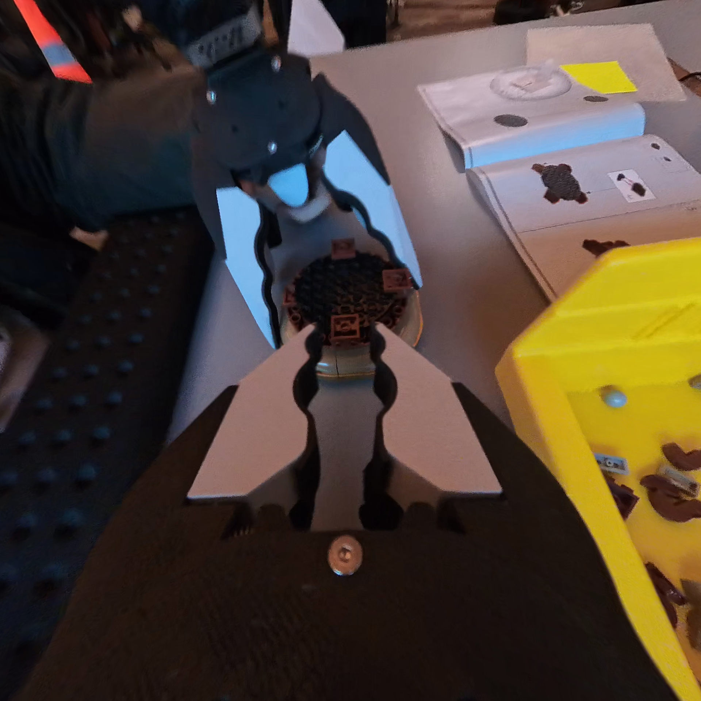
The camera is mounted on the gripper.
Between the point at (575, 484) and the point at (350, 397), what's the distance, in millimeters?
approx 117 millimeters
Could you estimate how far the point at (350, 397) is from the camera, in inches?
7.4 inches, roughly.
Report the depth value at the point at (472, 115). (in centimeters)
Depth: 33.2 centimeters.
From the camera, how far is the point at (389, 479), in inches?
It's 2.8 inches away.
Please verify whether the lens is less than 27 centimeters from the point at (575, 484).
Yes
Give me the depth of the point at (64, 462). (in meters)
About 0.163 meters.
